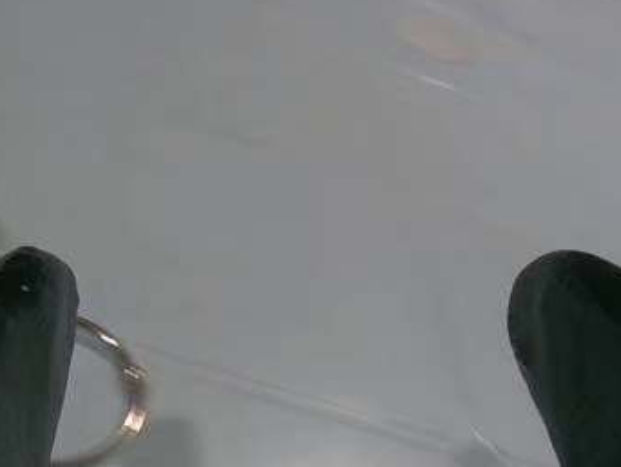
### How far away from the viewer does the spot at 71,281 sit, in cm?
10.1

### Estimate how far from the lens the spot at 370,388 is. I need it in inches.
6.8

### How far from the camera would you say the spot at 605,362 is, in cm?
8.3

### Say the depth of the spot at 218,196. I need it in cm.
19.6

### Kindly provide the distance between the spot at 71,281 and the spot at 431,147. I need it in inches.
7.2

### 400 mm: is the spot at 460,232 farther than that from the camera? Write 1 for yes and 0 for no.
0

